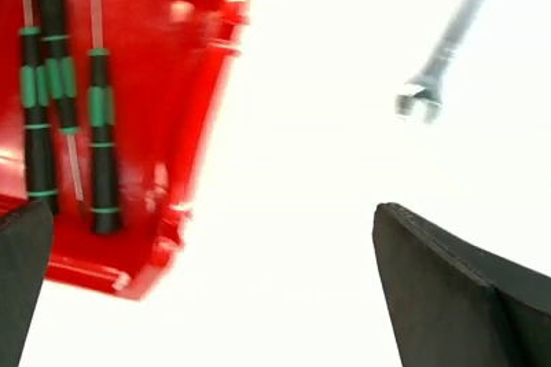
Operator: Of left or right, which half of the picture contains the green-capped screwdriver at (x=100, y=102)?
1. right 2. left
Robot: 2
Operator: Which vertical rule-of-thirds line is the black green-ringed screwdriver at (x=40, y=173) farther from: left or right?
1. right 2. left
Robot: 1
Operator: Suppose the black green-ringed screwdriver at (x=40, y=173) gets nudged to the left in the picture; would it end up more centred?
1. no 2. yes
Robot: 1
